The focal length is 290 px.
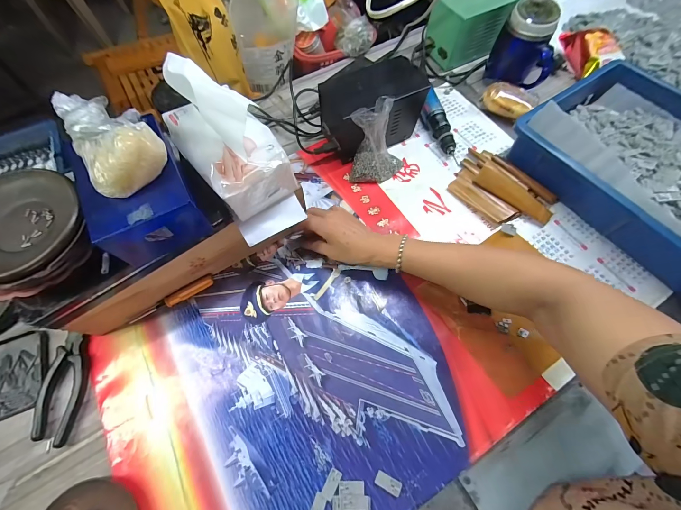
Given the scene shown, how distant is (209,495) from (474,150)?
66.0 centimetres

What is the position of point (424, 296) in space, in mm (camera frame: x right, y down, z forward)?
(124, 61, 420)

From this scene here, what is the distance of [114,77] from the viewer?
1092 millimetres

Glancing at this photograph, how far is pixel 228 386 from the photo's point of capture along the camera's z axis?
375 millimetres

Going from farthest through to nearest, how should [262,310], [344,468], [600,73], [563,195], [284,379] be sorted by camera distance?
[600,73] > [563,195] > [262,310] > [284,379] > [344,468]

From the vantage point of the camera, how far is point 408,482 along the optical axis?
326mm

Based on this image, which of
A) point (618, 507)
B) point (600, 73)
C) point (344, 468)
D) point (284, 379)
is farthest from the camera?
point (600, 73)

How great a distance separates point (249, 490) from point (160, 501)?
100 mm

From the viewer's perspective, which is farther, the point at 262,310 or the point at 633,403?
the point at 262,310

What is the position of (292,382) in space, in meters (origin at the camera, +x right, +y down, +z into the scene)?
(-0.063, 0.167, 0.376)

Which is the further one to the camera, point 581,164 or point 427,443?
point 581,164

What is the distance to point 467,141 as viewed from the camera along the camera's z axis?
21.83 inches

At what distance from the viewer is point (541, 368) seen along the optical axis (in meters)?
0.37

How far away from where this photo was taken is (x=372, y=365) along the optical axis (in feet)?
1.25

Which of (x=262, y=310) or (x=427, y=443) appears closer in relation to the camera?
(x=427, y=443)

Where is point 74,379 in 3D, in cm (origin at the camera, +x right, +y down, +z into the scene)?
(-34.9, 16.4, 37.5)

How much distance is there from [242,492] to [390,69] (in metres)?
0.63

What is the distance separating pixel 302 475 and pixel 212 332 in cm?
21.3

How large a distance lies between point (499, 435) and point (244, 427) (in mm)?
309

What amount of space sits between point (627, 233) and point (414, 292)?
0.33 metres

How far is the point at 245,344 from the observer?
1.303ft

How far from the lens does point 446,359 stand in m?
0.38

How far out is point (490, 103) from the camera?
564mm
